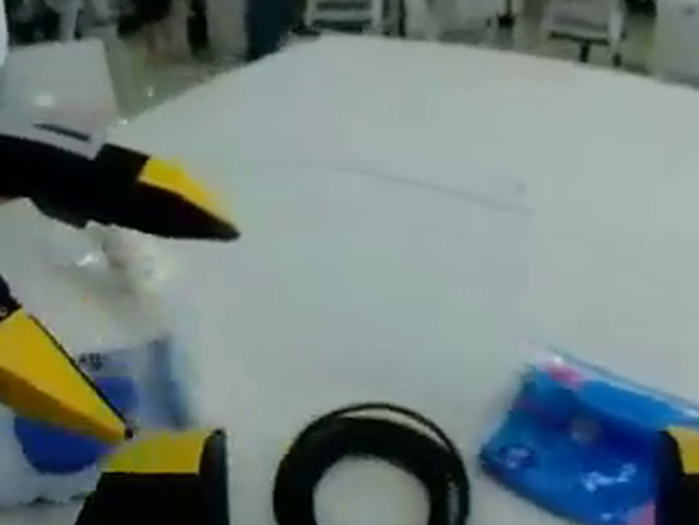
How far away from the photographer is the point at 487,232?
0.440 m

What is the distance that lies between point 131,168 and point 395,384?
21.5cm

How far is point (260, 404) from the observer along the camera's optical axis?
1.038 feet

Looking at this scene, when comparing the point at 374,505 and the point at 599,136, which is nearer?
the point at 374,505

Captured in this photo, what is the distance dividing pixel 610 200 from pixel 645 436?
312 mm

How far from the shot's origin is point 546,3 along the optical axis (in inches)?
101.02

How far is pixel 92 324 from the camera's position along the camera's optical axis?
1.292 feet

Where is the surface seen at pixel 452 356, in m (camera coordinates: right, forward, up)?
(0.071, 0.331, -0.066)

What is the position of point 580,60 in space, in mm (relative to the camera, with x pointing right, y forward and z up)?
(1434, 2635, 1280)

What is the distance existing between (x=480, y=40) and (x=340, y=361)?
3.397 meters

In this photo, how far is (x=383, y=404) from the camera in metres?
0.283

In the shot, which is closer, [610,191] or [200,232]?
[200,232]

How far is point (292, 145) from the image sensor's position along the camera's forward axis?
64.2cm

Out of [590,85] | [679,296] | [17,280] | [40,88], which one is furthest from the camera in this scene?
[40,88]

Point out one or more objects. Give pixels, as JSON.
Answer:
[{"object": "black cable coil", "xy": [372, 498]}]

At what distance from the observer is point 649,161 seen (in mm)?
521

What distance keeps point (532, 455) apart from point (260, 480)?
0.160 m

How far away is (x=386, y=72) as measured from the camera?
87.8cm
